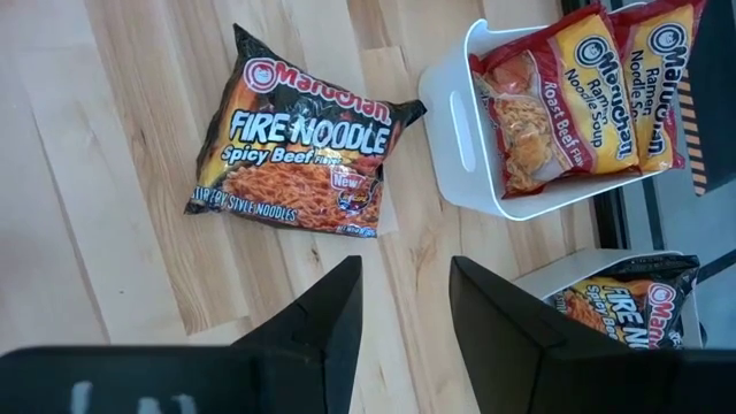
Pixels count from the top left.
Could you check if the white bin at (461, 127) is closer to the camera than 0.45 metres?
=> Yes
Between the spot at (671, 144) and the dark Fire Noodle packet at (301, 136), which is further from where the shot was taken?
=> The spot at (671, 144) is farther.
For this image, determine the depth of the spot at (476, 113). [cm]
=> That's 24.7 centimetres.
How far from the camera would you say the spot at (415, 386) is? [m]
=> About 0.328 metres from the camera.
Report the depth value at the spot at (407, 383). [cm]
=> Roughly 32.5 centimetres from the viewpoint.
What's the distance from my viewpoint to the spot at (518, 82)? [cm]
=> The camera is 30.2 centimetres from the spot at (518, 82).
